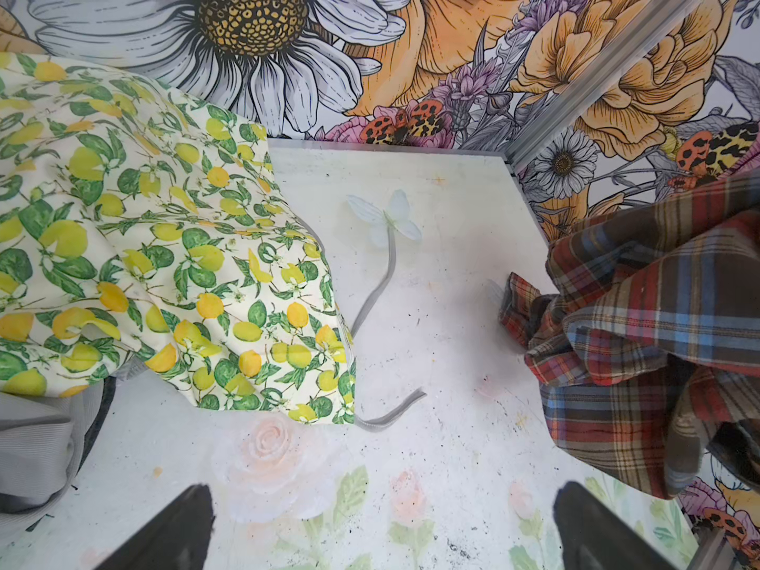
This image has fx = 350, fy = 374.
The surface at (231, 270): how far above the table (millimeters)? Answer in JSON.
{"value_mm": 64}

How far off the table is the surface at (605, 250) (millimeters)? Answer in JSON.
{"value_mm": 224}

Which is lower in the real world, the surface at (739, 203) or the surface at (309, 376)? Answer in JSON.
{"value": "surface at (309, 376)"}

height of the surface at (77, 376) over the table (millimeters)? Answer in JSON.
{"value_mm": 62}

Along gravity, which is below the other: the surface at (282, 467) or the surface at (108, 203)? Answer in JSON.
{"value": "surface at (282, 467)"}

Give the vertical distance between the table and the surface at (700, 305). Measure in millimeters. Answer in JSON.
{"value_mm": 275}

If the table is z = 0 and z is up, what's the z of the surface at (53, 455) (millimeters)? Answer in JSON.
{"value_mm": 77}

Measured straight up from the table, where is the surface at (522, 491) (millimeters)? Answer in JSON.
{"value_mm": 0}

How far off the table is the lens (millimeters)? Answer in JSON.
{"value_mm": 356}

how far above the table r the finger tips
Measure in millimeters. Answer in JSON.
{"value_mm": 260}

